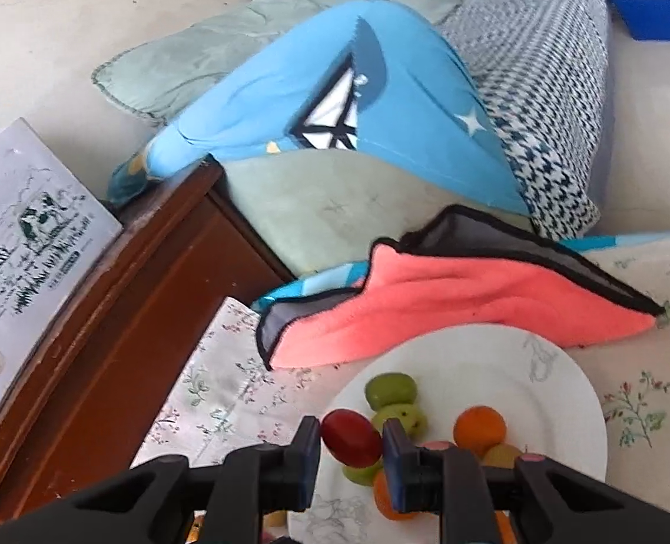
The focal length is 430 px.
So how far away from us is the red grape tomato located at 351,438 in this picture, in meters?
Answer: Roughly 0.125 meters.
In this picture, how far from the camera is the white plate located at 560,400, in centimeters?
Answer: Its depth is about 21.3 centimeters.
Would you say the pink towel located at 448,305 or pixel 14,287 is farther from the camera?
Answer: My answer is pixel 14,287.
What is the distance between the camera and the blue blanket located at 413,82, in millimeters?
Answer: Estimated at 303 millimeters.
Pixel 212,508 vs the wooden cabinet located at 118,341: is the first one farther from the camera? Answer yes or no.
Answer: no
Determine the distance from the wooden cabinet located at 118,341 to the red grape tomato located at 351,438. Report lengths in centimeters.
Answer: My estimate is 35.9 centimeters.
